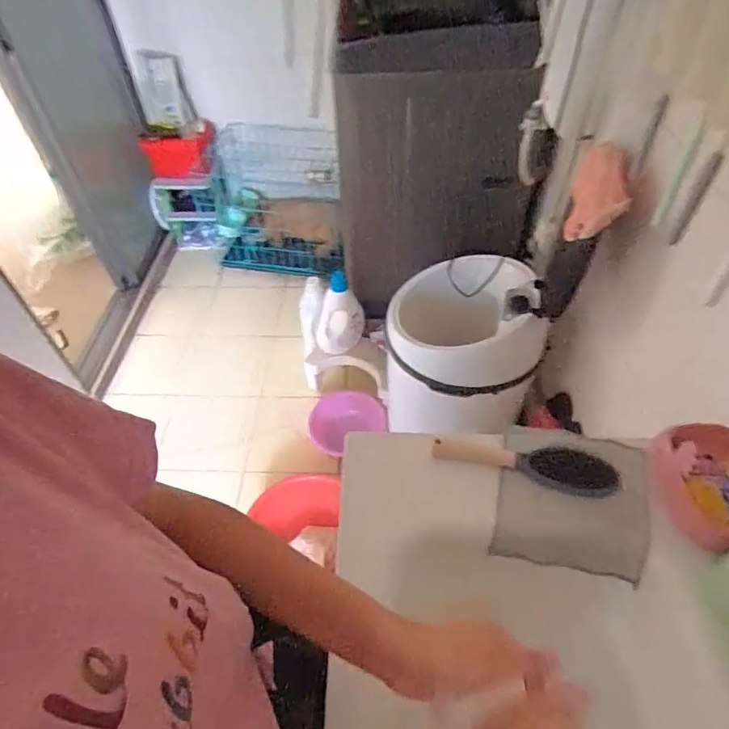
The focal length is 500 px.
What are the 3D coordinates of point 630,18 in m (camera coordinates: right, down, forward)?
(0.478, -0.622, 0.891)

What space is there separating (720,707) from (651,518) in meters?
0.18

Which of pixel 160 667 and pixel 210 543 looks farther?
pixel 210 543

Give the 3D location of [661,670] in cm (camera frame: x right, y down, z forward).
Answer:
(31.3, 32.3, 52.4)

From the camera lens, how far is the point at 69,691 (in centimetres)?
21.0

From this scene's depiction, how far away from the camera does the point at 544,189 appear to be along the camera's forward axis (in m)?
1.35

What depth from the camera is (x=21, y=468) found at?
247mm

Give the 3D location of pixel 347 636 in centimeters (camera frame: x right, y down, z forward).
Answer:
(-1.3, 19.6, 35.7)

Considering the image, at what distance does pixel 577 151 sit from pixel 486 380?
0.59 m

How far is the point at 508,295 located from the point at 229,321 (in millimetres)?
1233

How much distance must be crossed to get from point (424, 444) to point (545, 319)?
552mm

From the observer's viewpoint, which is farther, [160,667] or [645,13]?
[645,13]

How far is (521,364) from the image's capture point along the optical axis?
43.74 inches

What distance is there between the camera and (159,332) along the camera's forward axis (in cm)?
205.1

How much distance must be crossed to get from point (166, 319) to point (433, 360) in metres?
1.36

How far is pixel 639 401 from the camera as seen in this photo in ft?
3.85

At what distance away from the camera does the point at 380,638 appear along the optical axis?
35.4 centimetres

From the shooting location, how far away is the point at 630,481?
1.997 feet

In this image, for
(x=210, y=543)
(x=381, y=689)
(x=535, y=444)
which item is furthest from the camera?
(x=535, y=444)

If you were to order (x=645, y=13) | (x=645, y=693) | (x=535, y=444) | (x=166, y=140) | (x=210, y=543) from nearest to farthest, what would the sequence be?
(x=210, y=543) < (x=645, y=693) < (x=535, y=444) < (x=645, y=13) < (x=166, y=140)

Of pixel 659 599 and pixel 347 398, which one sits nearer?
pixel 659 599

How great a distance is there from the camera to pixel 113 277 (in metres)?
2.10

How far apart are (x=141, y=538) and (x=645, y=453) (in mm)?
586
